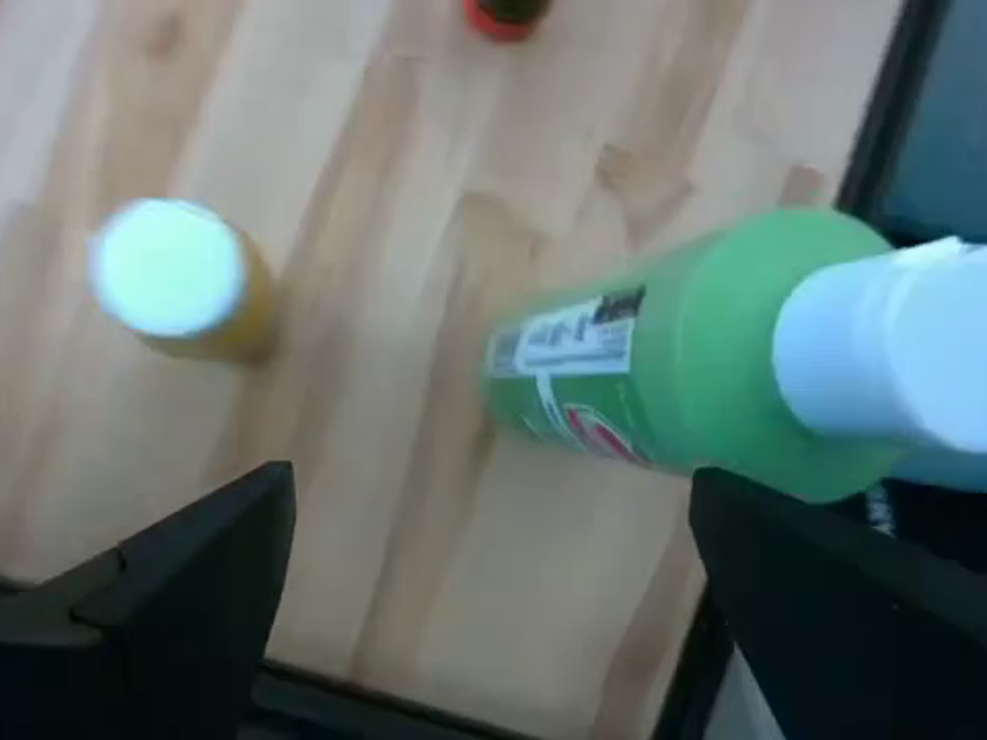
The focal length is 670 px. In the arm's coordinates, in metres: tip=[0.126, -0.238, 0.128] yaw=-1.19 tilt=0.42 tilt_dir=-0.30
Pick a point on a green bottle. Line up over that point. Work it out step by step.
Green bottle: pixel (628, 362)
Going straight down, the gripper lands at: (368, 423)
Offset right in the image ≈ 0.030 m
Offset up in the image ≈ 0.021 m
Image right, in the arm's axes = (cos(yaw), sin(yaw)) = (cos(-1.19), sin(-1.19)) = (0.372, -0.928)
Image up, in the arm's axes = (-sin(yaw), cos(yaw)) = (0.928, 0.372)
Move = offset right × image right + offset up × image up = 0.030 × (0.372, -0.928) + 0.021 × (0.928, 0.372) = (0.031, -0.020) m
Goal = tip + move = (0.126, -0.238) + (0.031, -0.020) = (0.157, -0.258) m
Distance to move = √(0.031² + (-0.020)²) = 0.037 m
Already lined up (within 0.02 m)? 0.037 ≥ 0.02, so no
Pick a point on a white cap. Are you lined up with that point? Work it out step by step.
White cap: pixel (920, 340)
Going straight down, the gripper lands at: (368, 423)
Offset right in the image ≈ 0.043 m
Offset up in the image ≈ 0.025 m
Image right, in the arm's axes = (cos(yaw), sin(yaw)) = (cos(-1.19), sin(-1.19)) = (0.372, -0.928)
Image up, in the arm's axes = (-sin(yaw), cos(yaw)) = (0.928, 0.372)
Move = offset right × image right + offset up × image up = 0.043 × (0.372, -0.928) + 0.025 × (0.928, 0.372) = (0.039, -0.031) m
Goal = tip + move = (0.126, -0.238) + (0.039, -0.031) = (0.165, -0.269) m
Distance to move = √(0.039² + (-0.031)²) = 0.050 m
Lined up (within 0.02 m)? 0.050 ≥ 0.02, so no
